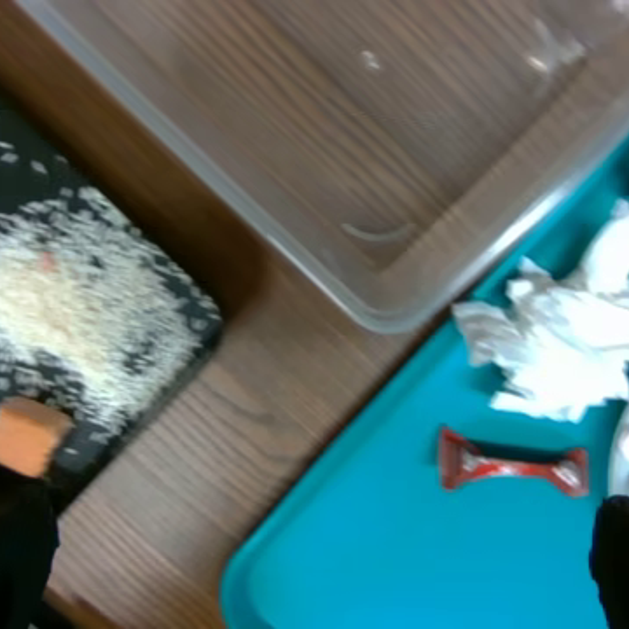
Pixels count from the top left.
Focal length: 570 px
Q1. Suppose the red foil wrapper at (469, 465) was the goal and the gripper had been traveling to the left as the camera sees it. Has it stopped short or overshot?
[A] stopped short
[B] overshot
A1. [B] overshot

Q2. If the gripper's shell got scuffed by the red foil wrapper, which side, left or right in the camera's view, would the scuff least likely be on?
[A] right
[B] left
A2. [B] left

